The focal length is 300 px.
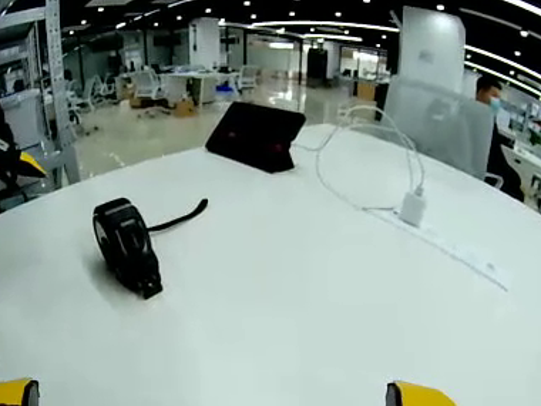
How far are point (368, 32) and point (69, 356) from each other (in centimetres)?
657.1

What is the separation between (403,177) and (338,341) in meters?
0.517

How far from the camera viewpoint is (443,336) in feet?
0.869

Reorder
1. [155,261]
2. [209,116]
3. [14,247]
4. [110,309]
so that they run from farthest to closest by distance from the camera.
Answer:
[209,116] → [14,247] → [155,261] → [110,309]

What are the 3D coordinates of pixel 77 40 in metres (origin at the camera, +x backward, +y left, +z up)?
(-4.256, 3.420, 3.260)

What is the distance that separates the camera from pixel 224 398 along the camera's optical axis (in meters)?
0.195

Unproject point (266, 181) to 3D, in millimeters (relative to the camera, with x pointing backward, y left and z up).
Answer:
(-562, 6, 40)

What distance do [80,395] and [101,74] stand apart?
5901mm

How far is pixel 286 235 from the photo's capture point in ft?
1.338

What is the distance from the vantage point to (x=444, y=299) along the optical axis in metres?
0.317

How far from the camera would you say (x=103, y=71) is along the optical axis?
4650mm

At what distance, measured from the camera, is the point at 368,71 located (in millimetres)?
5315

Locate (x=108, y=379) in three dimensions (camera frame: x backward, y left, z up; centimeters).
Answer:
(-18.9, 12.8, -14.4)

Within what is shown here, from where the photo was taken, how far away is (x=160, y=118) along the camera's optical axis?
156.07 inches

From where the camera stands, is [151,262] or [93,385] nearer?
[93,385]

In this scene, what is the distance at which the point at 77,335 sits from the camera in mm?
221

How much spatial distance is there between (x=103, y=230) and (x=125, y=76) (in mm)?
5453

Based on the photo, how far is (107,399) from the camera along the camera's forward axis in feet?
0.565

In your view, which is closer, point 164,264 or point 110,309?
point 110,309

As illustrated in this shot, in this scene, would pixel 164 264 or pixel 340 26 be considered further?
pixel 340 26

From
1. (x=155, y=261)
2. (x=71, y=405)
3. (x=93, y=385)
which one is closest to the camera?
(x=71, y=405)

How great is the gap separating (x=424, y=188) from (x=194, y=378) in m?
0.612

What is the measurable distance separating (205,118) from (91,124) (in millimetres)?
1731
